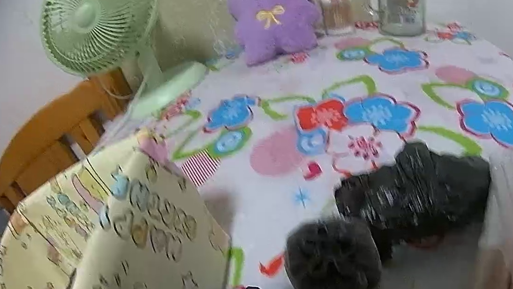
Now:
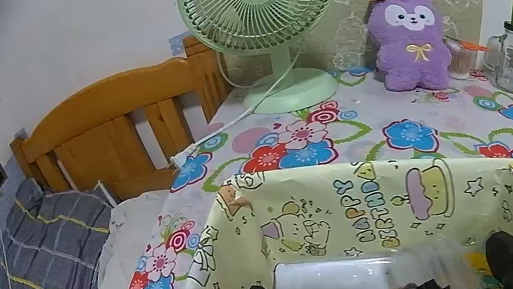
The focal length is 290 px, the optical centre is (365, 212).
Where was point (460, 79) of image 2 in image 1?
[337, 35]
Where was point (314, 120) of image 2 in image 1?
[164, 117]
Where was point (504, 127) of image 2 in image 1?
[356, 77]
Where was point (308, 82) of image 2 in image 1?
[174, 78]
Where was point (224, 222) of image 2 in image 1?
[13, 242]
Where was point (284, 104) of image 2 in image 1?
[147, 107]
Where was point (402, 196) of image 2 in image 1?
[82, 201]
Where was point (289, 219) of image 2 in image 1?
[51, 231]
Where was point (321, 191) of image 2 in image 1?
[46, 208]
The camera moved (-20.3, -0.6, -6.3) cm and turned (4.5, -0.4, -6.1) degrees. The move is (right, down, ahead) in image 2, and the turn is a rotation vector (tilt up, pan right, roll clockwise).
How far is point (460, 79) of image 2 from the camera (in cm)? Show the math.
Match in image 1: (337, 35)
Lens distortion: too large to triangulate
Estimated depth ~ 52.4 cm
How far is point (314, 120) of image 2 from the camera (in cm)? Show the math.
Match in image 1: (164, 117)
Lens distortion: too large to triangulate
Estimated depth ~ 41.1 cm
